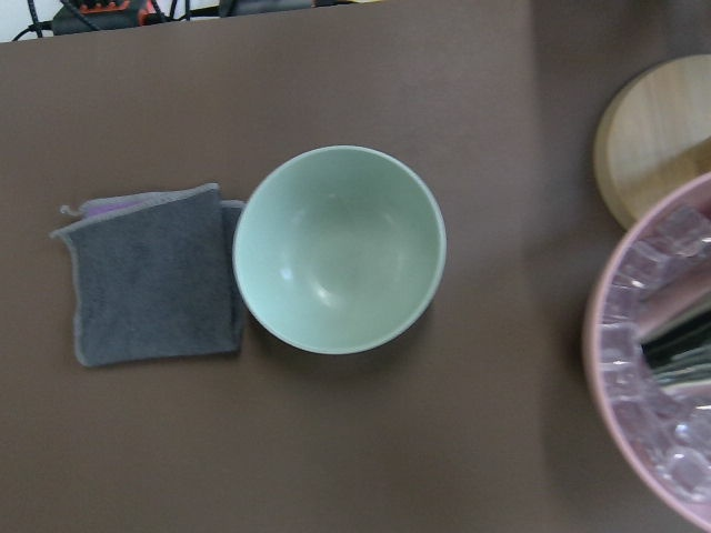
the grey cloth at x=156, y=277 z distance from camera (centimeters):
38
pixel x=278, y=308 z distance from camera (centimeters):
35
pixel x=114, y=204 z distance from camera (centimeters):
39
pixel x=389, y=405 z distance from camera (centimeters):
36
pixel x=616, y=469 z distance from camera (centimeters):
34
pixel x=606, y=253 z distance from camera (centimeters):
36
